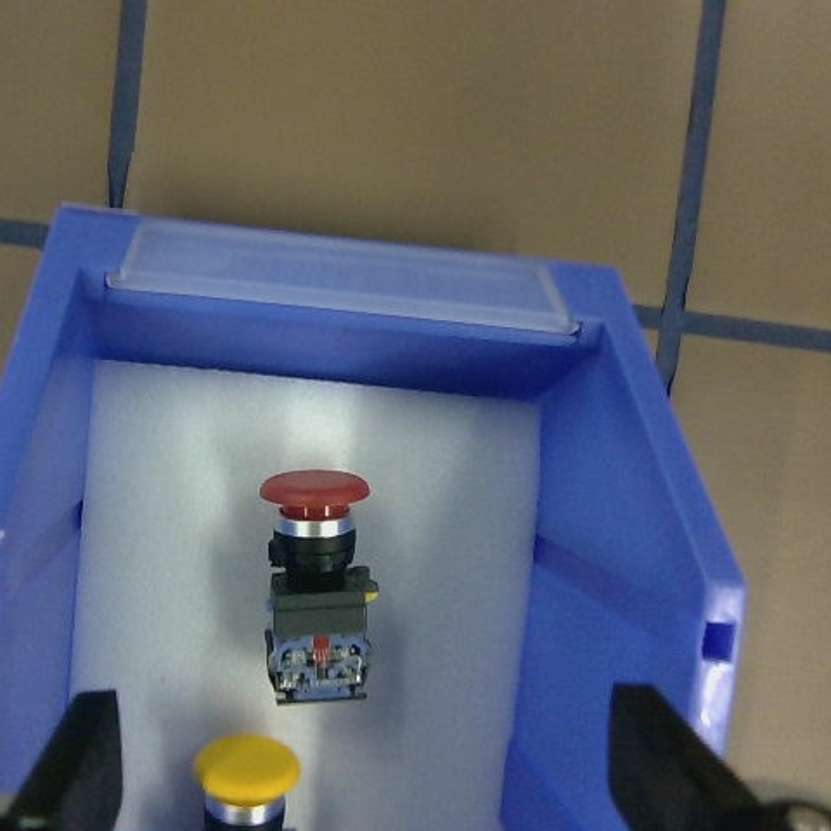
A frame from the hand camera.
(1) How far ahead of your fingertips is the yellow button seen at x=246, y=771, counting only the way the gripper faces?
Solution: 12.7 cm.
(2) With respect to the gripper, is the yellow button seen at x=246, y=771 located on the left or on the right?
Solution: Left.
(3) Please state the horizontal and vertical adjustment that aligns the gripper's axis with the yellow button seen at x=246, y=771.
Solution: 3.2 cm left, then 8.8 cm down.
